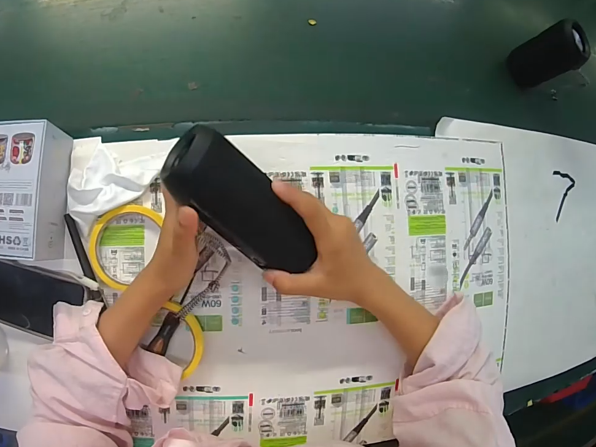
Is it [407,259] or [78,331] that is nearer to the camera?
[78,331]

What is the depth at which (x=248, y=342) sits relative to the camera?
394 millimetres

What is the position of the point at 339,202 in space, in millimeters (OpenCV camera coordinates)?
(48, -23, 424)

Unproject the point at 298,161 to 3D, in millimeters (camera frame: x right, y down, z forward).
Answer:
(2, -69, 418)

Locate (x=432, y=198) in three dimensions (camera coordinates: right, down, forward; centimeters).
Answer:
(17.0, -3.0, 44.6)

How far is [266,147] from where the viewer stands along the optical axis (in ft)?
1.364

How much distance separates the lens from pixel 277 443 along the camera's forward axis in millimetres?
390

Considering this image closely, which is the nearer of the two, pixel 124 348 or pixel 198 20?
pixel 124 348

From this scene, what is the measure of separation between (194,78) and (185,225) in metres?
0.222

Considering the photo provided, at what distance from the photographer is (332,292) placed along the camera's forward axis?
0.340 m

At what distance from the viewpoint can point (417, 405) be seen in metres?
0.366

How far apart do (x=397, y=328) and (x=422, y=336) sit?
3.3 centimetres

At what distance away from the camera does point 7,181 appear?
0.282 meters

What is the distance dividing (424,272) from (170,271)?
297mm

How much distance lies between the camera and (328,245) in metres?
0.331

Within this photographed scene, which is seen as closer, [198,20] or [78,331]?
[78,331]

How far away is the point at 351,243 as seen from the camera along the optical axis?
343 millimetres

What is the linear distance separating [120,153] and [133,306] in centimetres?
17.1

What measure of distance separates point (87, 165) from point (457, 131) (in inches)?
18.02

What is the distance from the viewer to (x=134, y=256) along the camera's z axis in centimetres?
37.4

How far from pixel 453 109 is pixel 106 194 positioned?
1.483ft
